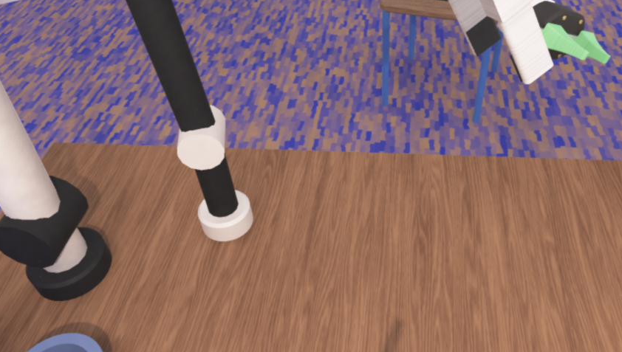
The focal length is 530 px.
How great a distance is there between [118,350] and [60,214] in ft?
0.551

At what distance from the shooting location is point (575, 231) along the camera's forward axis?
0.658 m

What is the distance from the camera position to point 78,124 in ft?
7.696

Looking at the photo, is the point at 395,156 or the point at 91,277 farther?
the point at 395,156

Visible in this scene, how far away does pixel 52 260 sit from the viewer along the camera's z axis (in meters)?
0.596

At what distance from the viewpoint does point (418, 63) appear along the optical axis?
2456 mm

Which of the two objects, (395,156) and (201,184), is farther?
(395,156)

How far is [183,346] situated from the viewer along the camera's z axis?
592 mm

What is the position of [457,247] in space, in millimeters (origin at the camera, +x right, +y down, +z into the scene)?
(182, 89, 656)

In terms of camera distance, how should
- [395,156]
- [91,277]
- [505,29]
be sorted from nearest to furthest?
1. [505,29]
2. [91,277]
3. [395,156]

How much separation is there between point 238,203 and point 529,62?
441mm

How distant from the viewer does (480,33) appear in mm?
386

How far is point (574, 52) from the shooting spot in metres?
0.583

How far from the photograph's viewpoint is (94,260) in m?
0.648

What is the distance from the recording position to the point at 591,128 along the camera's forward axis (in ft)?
6.649

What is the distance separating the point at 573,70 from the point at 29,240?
232.3cm

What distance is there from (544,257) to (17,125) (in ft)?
1.967

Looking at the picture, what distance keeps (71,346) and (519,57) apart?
51.4cm

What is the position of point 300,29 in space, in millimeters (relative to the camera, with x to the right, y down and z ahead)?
(-57, -773, 2784)

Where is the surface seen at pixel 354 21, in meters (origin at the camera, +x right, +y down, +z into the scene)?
(0.233, -0.819, 2.794)

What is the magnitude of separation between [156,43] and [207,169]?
0.553 ft

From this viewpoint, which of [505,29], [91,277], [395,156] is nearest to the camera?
[505,29]

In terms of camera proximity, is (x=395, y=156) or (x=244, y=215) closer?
(x=244, y=215)
